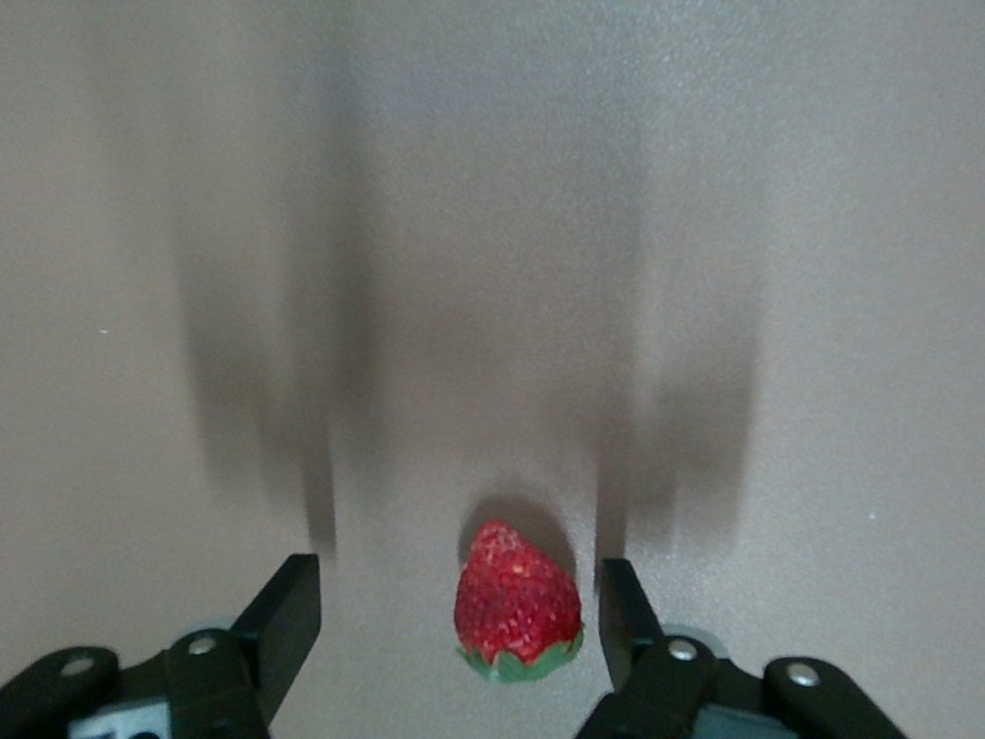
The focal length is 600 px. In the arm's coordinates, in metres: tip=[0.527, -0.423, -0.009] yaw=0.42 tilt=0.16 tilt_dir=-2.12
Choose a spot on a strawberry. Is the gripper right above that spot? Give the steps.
Strawberry: pixel (517, 607)
Where the gripper would land: (459, 601)
Error right in the picture: about 0.019 m
Error up in the picture: about 0.016 m
Picture right, in the arm's axes = (cos(yaw), sin(yaw)) = (cos(0.42), sin(0.42)) = (0.913, 0.408)
Picture up, in the arm's axes = (-sin(yaw), cos(yaw)) = (-0.408, 0.913)
Move = error right * picture right + error up * picture up = 0.019 * (0.913, 0.408) + 0.016 * (-0.408, 0.913) = (0.011, 0.022) m
New position = tip + move = (0.527, -0.423) + (0.011, 0.022) = (0.538, -0.401) m
Distance to move = sqrt(0.011^2 + 0.022^2) = 0.025 m
Lined up (within 0.02 m)? 0.025 >= 0.02, so no
